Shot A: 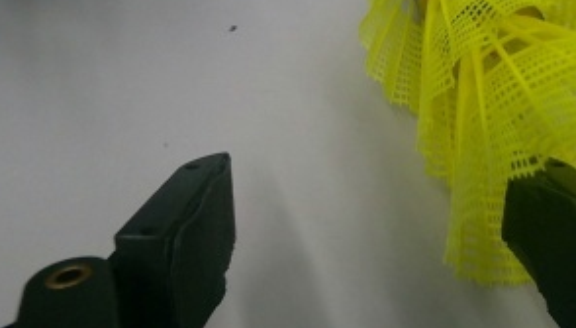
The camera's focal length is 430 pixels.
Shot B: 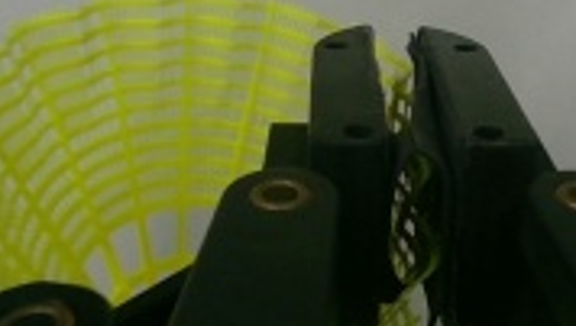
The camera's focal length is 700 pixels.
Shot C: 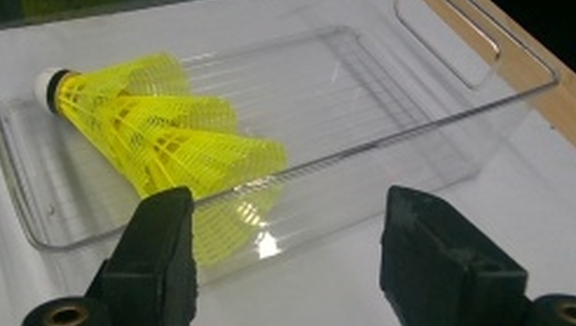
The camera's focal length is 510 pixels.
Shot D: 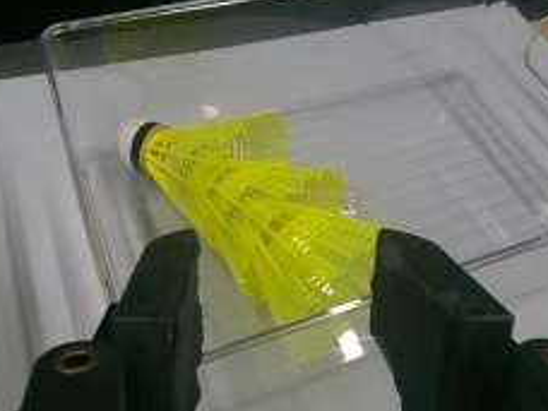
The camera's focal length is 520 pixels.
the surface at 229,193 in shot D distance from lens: 21 cm
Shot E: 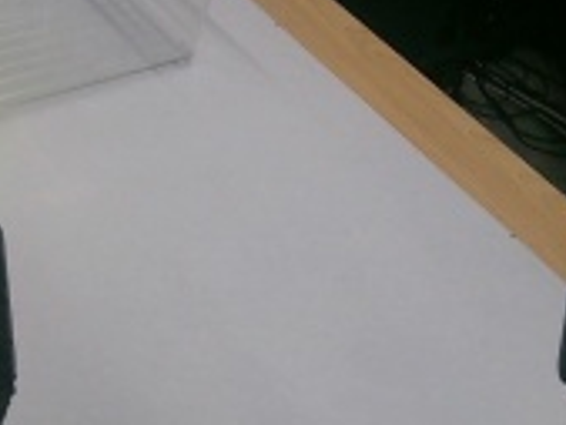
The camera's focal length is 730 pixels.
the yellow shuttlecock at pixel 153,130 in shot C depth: 23 cm
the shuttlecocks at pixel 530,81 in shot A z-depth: 8 cm
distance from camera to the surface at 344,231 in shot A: 12 cm
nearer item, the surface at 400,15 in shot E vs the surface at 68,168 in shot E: the surface at 68,168 in shot E
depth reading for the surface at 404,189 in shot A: 12 cm
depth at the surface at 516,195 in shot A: 8 cm
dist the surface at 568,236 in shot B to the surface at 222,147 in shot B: 10 cm
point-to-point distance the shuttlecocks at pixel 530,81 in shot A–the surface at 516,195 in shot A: 2 cm
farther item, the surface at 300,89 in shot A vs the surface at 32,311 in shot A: the surface at 300,89 in shot A
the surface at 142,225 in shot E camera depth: 33 cm
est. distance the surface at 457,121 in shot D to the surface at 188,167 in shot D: 19 cm
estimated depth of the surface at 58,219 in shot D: 25 cm
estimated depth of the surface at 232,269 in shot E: 33 cm
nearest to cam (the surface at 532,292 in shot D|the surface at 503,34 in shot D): the surface at 532,292 in shot D
